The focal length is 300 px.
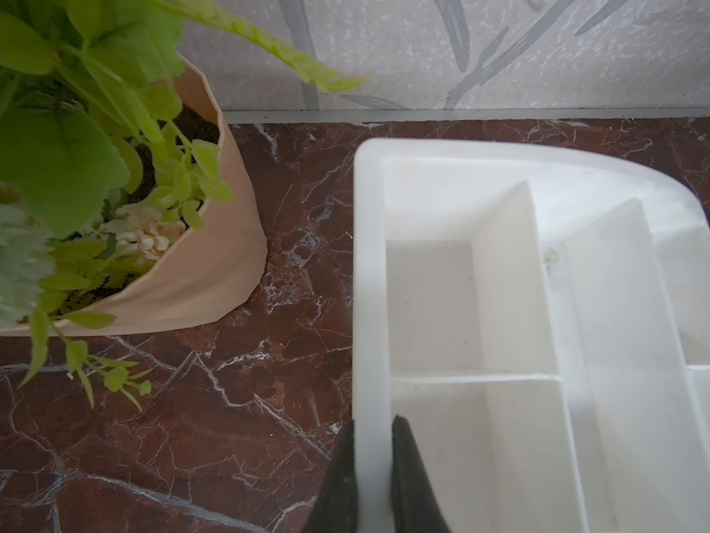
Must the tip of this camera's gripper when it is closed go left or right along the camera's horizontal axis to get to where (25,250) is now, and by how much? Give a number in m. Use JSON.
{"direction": "left", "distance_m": 0.112}

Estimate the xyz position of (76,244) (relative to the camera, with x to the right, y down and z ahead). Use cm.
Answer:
(-12.3, -0.9, 14.2)

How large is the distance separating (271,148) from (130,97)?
1.040ft

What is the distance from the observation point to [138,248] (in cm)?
18.1

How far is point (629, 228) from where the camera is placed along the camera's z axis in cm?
12.4

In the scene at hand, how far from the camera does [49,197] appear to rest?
4.17 inches

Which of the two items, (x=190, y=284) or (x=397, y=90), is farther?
(x=397, y=90)

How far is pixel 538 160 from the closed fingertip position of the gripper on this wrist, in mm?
106

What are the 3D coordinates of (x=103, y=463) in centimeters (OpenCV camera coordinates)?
(-24.5, 18.0, 31.4)

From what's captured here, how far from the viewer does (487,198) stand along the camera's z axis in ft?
0.400

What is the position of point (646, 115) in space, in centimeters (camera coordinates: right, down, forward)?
(45.1, -21.9, 42.3)

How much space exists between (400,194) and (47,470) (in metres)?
0.425

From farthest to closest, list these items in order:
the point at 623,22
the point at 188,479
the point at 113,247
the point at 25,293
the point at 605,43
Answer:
the point at 605,43 > the point at 623,22 > the point at 188,479 > the point at 113,247 > the point at 25,293

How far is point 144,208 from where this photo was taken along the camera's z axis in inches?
7.22

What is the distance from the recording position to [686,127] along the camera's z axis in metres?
0.413

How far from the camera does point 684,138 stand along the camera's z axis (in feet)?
1.341

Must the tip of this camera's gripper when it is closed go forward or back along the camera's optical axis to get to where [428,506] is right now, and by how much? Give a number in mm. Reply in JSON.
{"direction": "back", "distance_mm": 34}

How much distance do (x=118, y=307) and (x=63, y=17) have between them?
123 millimetres

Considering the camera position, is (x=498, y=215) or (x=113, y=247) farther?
(x=113, y=247)

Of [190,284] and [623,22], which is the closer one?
[190,284]

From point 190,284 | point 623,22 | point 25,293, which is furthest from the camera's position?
point 623,22

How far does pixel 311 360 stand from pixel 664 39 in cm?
57.8

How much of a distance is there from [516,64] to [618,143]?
191 millimetres

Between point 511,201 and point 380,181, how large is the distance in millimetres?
63

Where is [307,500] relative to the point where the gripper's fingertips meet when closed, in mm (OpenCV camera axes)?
(-54, 167, 205)

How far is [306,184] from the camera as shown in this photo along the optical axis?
391mm

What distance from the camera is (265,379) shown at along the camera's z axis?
1.085 ft
